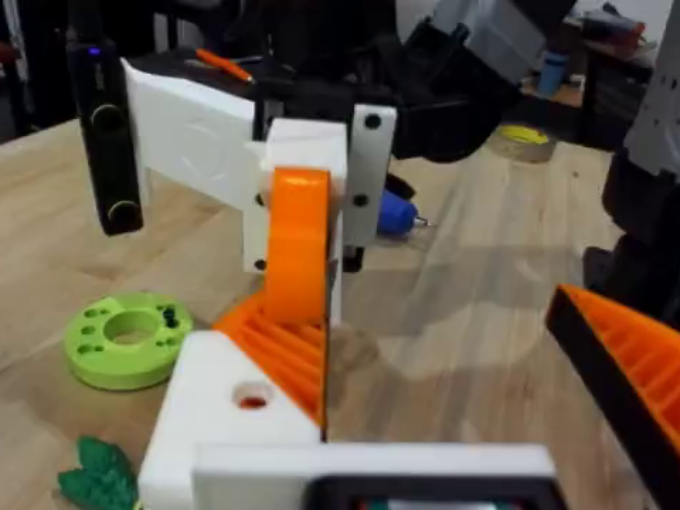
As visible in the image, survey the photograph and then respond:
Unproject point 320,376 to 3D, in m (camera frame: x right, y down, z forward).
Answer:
(-0.005, 0.033, 0.140)

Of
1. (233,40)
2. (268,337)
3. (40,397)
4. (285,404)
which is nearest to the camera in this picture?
(285,404)

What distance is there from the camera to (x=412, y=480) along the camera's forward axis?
113 millimetres

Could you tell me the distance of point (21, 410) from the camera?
31.9 centimetres

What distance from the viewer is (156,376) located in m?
0.343

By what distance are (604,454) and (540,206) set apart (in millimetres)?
386

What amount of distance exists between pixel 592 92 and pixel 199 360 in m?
1.614

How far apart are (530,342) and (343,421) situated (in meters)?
0.189

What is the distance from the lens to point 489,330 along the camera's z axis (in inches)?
17.66

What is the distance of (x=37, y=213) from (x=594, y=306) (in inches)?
20.23

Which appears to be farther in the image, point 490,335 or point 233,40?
point 233,40

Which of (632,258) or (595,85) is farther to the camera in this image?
(595,85)

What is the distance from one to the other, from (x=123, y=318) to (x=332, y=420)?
0.172 metres

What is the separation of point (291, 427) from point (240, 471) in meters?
0.015

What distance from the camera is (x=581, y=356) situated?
199 millimetres

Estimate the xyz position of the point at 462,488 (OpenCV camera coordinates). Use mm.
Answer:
(27, 52, 116)

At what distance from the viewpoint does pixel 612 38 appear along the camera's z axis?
179.2cm

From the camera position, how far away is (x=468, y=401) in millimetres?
378

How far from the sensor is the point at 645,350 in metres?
0.173

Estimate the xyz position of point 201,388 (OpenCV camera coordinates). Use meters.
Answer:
(-0.038, 0.036, 0.139)

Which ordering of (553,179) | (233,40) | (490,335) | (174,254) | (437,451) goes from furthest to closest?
(233,40) → (553,179) → (174,254) → (490,335) → (437,451)

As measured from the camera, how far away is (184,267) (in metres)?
0.467

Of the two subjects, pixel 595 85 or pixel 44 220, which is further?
pixel 595 85
